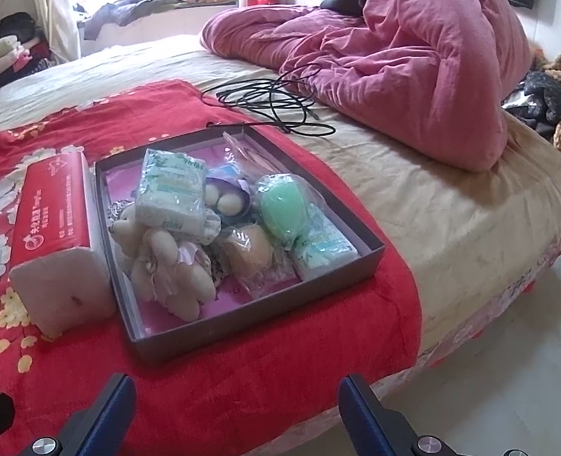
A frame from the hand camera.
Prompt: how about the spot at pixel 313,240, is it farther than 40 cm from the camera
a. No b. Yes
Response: a

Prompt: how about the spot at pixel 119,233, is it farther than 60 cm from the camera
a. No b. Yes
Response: a

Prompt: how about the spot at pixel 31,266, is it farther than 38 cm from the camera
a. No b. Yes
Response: a

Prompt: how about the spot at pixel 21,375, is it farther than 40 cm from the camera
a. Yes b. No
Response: b

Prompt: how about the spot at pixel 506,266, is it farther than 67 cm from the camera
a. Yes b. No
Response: b

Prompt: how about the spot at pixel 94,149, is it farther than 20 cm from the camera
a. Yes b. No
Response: a

